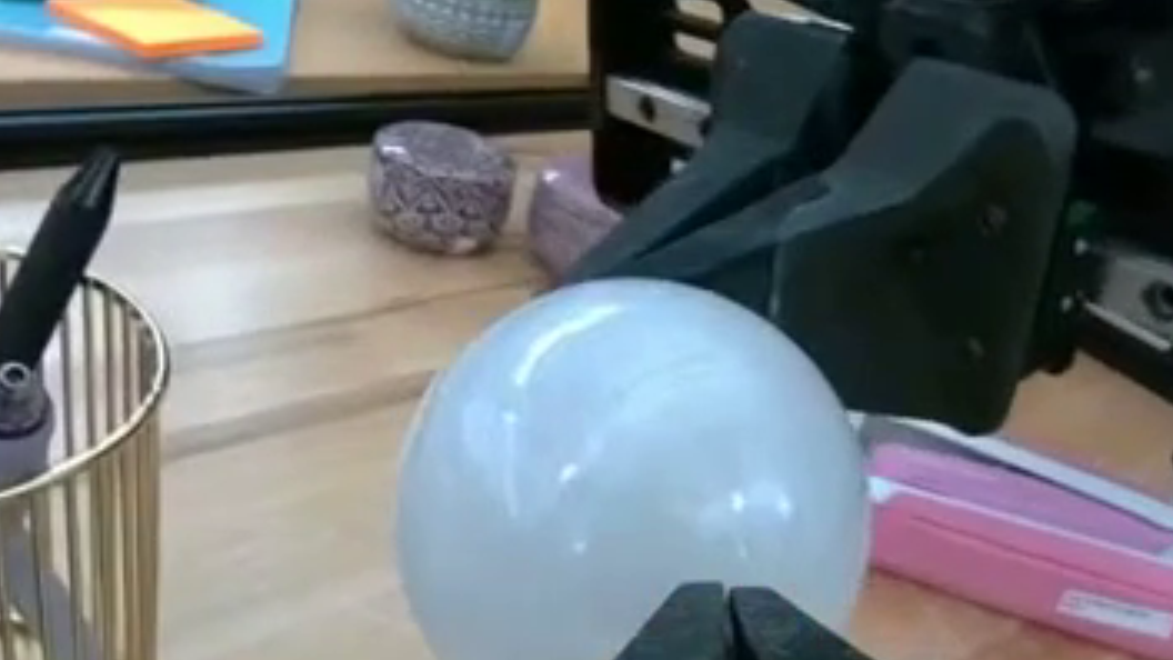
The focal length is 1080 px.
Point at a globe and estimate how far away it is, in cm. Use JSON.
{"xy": [634, 488], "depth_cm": 11.9}
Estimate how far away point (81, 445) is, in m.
0.19
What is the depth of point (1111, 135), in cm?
16.8
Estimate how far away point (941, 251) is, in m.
0.17
